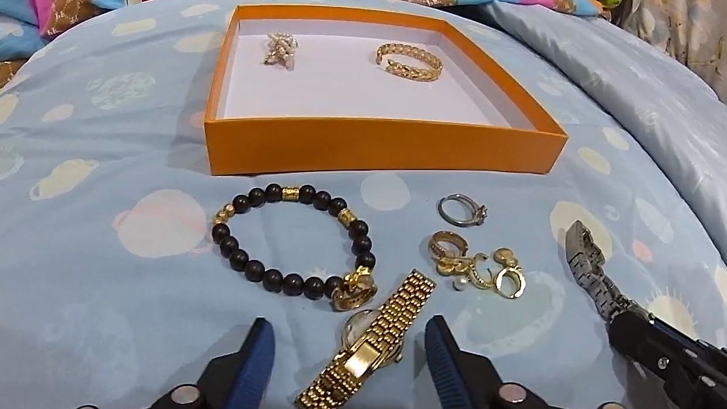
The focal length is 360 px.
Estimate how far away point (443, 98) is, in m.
0.252
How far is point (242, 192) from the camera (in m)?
0.163
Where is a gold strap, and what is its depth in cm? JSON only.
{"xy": [352, 366], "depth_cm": 11.4}
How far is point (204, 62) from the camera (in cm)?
24.6
